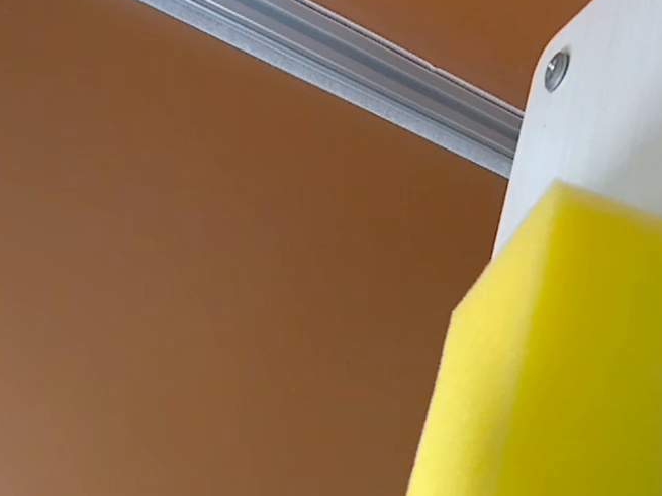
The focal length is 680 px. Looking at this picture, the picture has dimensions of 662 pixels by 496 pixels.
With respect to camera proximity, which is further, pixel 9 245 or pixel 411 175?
pixel 411 175

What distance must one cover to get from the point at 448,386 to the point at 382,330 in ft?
1.46

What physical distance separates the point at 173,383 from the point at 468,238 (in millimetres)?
269

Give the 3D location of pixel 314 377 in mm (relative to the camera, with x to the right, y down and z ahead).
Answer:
(-10, 100, 560)

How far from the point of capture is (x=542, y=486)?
82 mm

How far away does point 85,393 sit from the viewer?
1.730 ft

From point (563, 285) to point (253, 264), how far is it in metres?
0.48

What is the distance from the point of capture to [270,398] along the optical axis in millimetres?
551

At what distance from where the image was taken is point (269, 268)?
56.4 cm

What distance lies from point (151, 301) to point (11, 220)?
0.11 meters

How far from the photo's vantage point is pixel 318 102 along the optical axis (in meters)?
0.59

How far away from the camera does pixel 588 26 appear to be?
0.21 m

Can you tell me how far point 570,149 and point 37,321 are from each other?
442 mm

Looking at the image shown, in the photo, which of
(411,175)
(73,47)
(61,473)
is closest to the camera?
(61,473)

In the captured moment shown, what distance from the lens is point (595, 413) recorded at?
0.279ft

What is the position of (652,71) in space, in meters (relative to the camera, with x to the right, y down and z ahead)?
(0.080, -0.041, 0.160)

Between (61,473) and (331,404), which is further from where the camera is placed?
(331,404)

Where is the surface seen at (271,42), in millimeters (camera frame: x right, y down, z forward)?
(-43, -153, 574)

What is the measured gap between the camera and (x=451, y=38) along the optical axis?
53.1cm

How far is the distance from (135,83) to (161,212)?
0.311 feet

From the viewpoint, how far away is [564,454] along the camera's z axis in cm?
8.3

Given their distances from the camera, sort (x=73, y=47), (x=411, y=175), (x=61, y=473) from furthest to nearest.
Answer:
1. (x=411, y=175)
2. (x=73, y=47)
3. (x=61, y=473)
